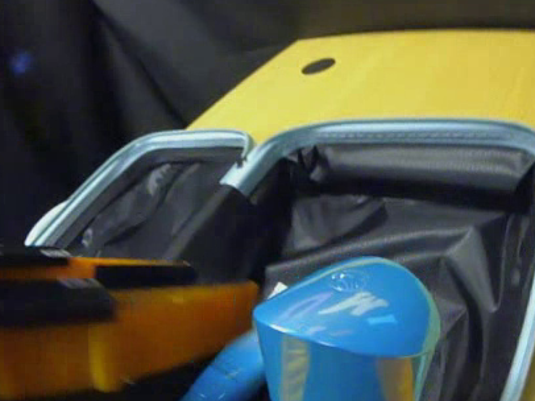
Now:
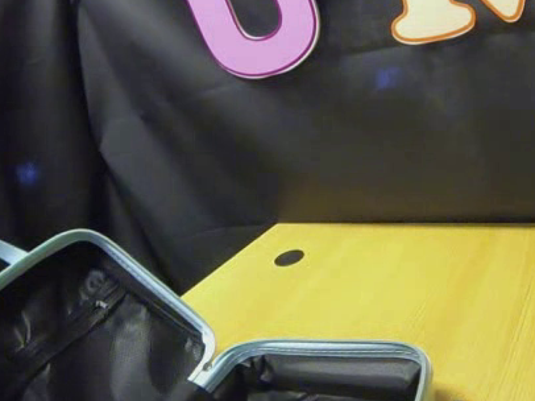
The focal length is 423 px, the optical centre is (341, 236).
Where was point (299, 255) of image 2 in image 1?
[330, 62]
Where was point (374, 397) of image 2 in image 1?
[466, 202]
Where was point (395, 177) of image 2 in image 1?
out of view
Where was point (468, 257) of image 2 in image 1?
[529, 67]
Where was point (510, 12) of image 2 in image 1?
out of view
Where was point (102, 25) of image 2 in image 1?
out of view
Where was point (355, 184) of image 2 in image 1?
out of view
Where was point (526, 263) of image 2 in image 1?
out of view
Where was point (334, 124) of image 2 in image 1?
out of view
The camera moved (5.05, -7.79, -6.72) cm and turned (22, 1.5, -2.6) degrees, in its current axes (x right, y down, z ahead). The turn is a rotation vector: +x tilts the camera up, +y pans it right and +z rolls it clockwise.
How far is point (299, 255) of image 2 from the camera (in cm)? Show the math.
Match in image 1: (330, 62)
Lens distortion: too large to triangulate
Depth ≈ 73.4 cm
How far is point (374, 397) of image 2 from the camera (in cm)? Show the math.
Match in image 1: (466, 202)
Lens distortion: too large to triangulate
Depth ≈ 36.9 cm
